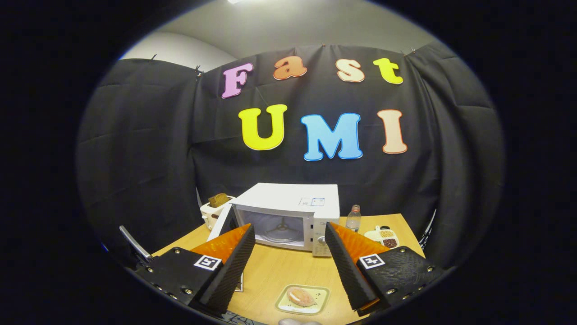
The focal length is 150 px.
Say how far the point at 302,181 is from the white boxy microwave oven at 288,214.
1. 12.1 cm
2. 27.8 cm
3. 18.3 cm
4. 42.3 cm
4
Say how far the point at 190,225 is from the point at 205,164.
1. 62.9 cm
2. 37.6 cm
1
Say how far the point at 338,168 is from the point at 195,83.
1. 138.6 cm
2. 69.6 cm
1
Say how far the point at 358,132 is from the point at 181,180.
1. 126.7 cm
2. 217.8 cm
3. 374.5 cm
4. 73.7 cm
1
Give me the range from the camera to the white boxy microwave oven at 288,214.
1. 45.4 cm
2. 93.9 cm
1
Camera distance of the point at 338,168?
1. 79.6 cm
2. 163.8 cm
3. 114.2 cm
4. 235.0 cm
1
